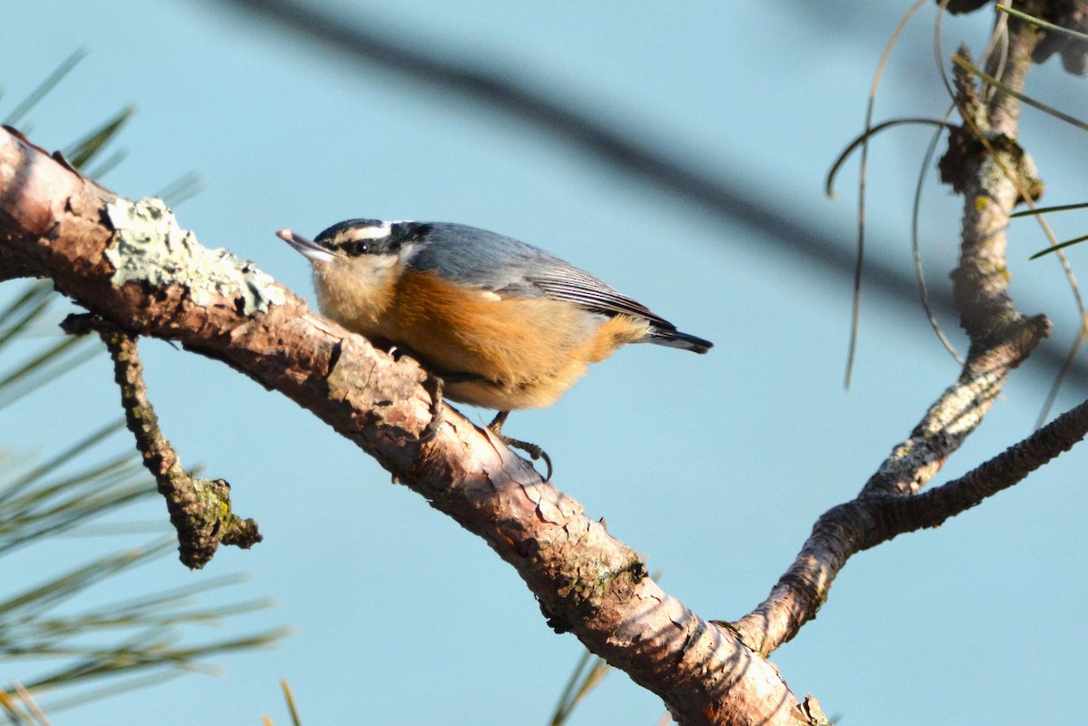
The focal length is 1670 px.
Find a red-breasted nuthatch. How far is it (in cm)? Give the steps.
Pixel: (475, 307)
Edge pixels: (279, 235), (707, 349)
Size in pixels = √((707 − 279)² + (349 − 235)²) = 443 px
True size ≈ 12.0 cm
Depth = focal length × true size / size in pixels = 1670 × 12.0 / 443 = 45.2 cm
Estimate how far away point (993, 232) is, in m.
0.46
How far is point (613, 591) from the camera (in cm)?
36.8
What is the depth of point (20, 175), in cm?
30.0
